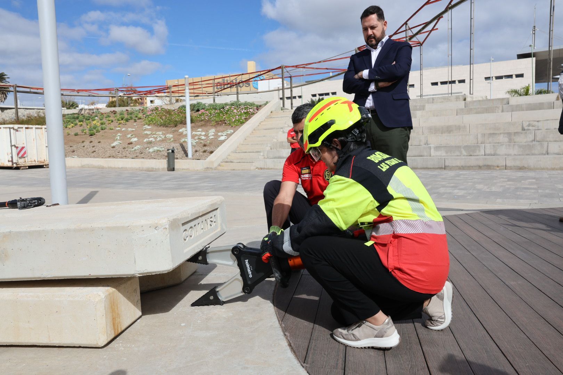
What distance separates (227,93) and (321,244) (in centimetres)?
2548

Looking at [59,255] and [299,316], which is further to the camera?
[299,316]

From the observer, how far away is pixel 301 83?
20.3 metres

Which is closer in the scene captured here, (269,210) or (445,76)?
(269,210)

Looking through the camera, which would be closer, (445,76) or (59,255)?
(59,255)

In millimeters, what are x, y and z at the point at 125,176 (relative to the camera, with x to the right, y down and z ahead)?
(-4643, -336, 12852)

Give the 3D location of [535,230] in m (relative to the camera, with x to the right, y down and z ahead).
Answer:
(2.63, 0.45, 4.48)

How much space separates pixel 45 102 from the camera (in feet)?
15.1

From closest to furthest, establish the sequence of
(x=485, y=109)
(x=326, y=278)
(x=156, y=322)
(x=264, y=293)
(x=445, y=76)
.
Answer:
(x=326, y=278) → (x=156, y=322) → (x=264, y=293) → (x=485, y=109) → (x=445, y=76)

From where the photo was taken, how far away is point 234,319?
257cm

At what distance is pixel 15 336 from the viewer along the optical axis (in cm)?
225

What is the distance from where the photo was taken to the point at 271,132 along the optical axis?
16.7 m

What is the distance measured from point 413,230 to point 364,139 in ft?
1.65

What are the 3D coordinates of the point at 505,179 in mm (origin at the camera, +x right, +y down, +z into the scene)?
(4635, -162, 8930)

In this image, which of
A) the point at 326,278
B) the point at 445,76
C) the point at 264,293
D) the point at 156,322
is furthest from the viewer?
the point at 445,76

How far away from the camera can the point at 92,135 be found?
66.3 feet

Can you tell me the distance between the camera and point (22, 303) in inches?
87.7

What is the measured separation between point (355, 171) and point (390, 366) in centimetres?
91

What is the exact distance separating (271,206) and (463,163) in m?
9.32

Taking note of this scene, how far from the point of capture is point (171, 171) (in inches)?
564

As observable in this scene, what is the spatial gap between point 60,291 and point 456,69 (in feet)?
146

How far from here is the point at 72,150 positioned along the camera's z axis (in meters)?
18.3

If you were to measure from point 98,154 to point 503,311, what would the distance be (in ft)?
56.6
